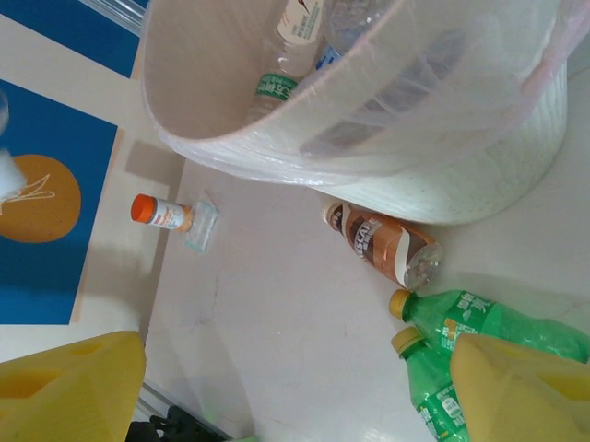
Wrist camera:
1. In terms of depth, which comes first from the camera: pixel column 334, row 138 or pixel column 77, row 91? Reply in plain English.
Checking pixel column 334, row 138 against pixel column 77, row 91, the one with less depth is pixel column 334, row 138.
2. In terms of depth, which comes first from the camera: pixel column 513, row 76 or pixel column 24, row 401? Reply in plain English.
Checking pixel column 513, row 76 against pixel column 24, row 401, the one with less depth is pixel column 24, row 401.
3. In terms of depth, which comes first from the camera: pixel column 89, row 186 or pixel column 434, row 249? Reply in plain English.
Checking pixel column 89, row 186 against pixel column 434, row 249, the one with less depth is pixel column 434, row 249.
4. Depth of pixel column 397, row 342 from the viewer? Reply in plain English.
Pixel column 397, row 342 appears at a camera distance of 0.354 m.
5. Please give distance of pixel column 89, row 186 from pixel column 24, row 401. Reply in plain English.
The segment joining pixel column 89, row 186 and pixel column 24, row 401 has a length of 0.760 m.
